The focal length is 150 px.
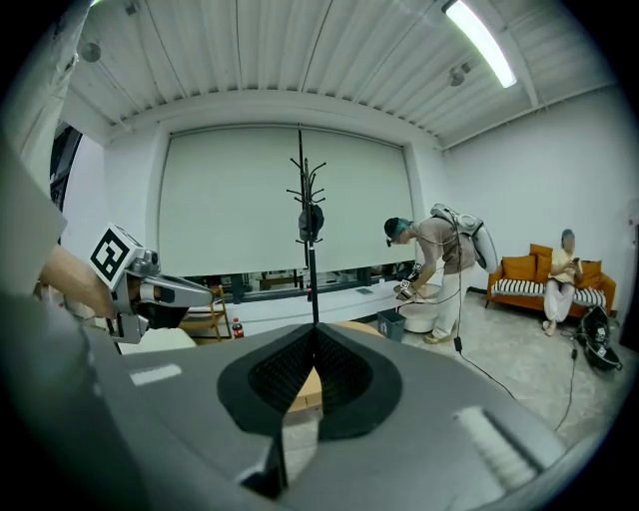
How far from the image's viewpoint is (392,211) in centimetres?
198.8

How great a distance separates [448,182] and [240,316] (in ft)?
12.490

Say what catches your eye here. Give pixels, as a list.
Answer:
- table [351, 326]

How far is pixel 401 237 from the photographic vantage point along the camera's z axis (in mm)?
1208

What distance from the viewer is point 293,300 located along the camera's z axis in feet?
5.422

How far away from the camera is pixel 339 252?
177.9 cm

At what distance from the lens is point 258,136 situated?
5.020 feet

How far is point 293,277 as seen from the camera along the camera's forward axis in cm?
213.2

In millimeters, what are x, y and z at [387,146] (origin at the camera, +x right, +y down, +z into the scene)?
(1148, -1643, 1999)

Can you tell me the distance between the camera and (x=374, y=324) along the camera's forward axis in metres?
1.625

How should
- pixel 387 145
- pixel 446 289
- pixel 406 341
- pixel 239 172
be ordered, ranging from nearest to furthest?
pixel 446 289 < pixel 406 341 < pixel 239 172 < pixel 387 145

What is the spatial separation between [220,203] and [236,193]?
0.675 feet

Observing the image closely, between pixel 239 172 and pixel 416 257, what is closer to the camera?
pixel 239 172

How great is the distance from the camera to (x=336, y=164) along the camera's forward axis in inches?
69.96

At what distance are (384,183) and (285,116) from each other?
159.9 cm

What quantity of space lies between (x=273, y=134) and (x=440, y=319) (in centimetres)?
270.8

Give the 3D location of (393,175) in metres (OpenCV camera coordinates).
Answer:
(1.185, -1.127, 2.011)

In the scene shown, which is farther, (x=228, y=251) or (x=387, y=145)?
(x=387, y=145)
